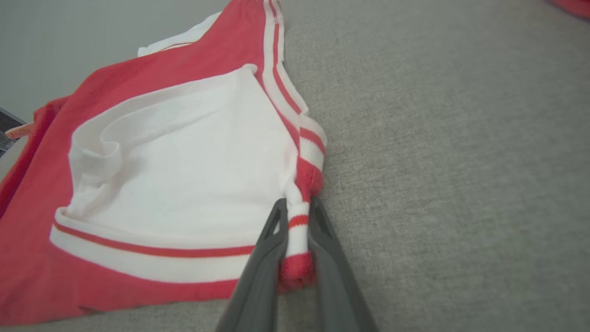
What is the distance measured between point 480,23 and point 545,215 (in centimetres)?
11.1

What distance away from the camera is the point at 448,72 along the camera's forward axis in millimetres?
110

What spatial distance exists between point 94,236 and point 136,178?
0.119 feet

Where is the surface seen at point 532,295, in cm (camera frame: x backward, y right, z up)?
(-6.1, 6.9, -3.8)

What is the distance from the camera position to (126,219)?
11.9 cm

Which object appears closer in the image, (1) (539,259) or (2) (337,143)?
(1) (539,259)

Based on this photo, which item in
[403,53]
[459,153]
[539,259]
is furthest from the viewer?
[403,53]

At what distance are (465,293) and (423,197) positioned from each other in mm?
33

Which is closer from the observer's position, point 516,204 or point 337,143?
point 516,204

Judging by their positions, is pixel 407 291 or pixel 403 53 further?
pixel 403 53

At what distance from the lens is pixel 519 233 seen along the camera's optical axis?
0.069 m

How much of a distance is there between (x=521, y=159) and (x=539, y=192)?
0.043 ft

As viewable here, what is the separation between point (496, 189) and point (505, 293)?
0.034 metres

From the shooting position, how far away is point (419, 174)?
90 mm

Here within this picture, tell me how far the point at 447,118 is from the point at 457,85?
0.021 m

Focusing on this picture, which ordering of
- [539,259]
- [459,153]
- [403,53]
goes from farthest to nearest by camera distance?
[403,53], [459,153], [539,259]

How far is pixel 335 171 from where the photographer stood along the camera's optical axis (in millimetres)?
104

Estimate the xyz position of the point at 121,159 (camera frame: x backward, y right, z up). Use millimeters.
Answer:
(-134, -102, 3)

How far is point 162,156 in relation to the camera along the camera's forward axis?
13.2 centimetres

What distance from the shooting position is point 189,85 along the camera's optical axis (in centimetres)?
14.4

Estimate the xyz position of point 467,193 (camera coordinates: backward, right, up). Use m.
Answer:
(-0.080, 0.063, -0.010)

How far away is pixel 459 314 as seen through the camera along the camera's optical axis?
6.6 centimetres

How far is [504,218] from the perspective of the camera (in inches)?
2.87
